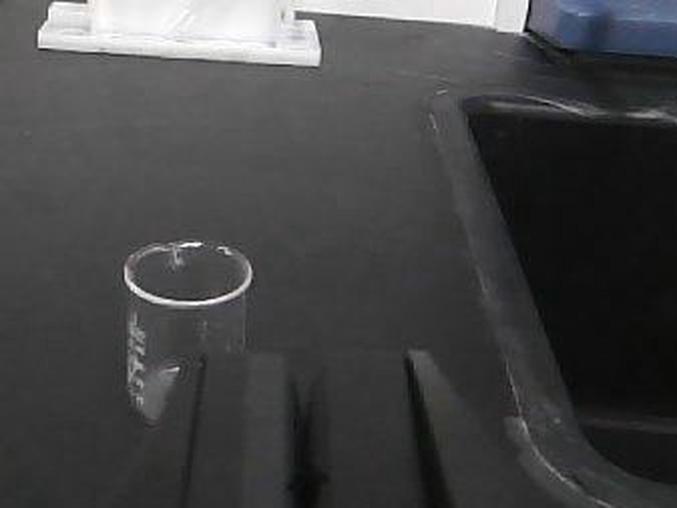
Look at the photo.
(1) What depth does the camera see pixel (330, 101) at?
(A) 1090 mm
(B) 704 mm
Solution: (B) 704 mm
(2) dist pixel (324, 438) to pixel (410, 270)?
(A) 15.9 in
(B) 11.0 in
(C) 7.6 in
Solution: (A) 15.9 in
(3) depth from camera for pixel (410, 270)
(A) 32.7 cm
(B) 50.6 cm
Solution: (B) 50.6 cm
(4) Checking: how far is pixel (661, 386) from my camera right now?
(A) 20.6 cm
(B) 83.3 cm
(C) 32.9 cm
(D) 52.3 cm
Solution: (B) 83.3 cm
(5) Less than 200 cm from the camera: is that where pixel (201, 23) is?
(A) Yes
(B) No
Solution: (A) Yes
